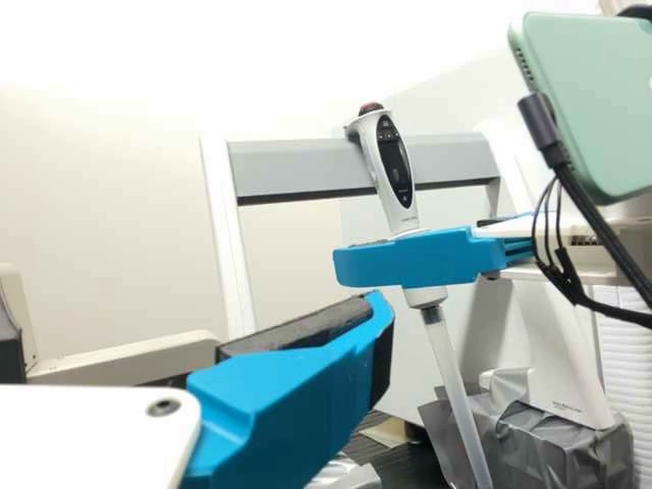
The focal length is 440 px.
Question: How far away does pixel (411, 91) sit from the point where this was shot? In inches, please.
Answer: 22.0 inches.

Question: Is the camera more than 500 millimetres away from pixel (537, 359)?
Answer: Nope.

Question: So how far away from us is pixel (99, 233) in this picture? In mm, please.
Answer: 876 millimetres.

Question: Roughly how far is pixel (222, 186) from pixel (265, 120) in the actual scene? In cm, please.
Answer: 69.1 centimetres.

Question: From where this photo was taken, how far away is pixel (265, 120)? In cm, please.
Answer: 98.6 centimetres.

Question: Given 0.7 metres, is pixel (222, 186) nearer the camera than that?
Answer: Yep.

